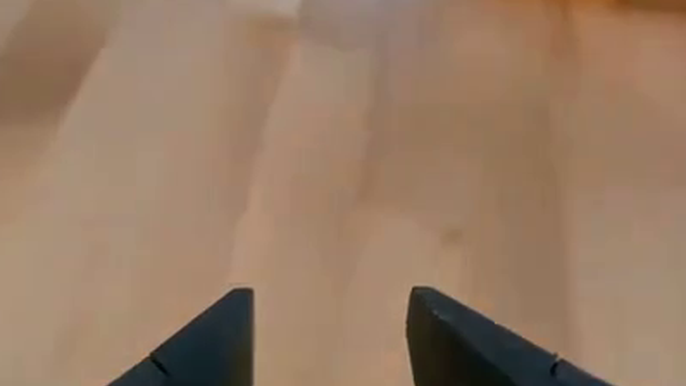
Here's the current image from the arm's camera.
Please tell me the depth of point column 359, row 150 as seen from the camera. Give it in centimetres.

26.7 cm

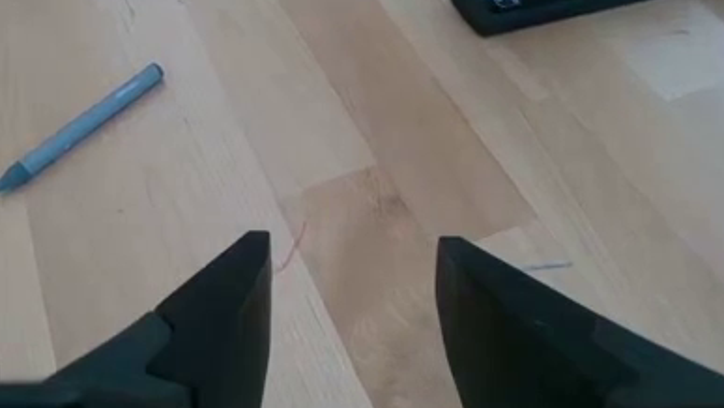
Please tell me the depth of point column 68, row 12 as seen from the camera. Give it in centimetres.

28.6 cm

